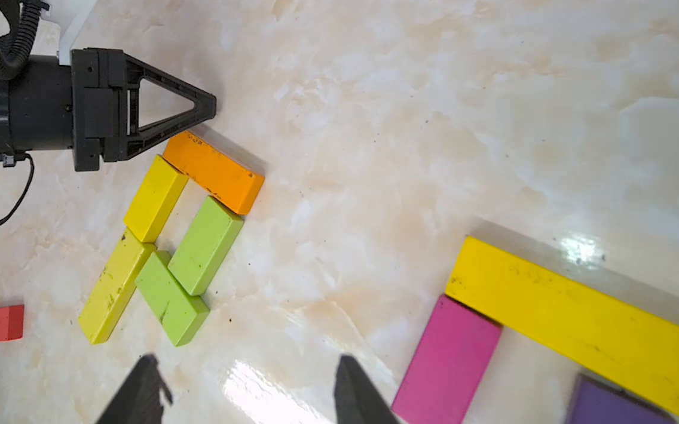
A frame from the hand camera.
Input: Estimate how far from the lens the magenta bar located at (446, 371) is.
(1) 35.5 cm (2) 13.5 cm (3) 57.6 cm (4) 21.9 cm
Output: (4) 21.9 cm
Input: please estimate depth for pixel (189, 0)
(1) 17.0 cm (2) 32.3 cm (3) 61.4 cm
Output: (2) 32.3 cm
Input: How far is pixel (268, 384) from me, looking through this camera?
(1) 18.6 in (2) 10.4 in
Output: (2) 10.4 in
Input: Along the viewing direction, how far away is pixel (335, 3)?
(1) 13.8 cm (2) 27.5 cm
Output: (2) 27.5 cm
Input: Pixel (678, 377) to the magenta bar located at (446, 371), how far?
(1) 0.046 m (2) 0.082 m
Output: (2) 0.082 m
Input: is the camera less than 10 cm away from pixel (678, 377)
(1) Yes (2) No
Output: (2) No
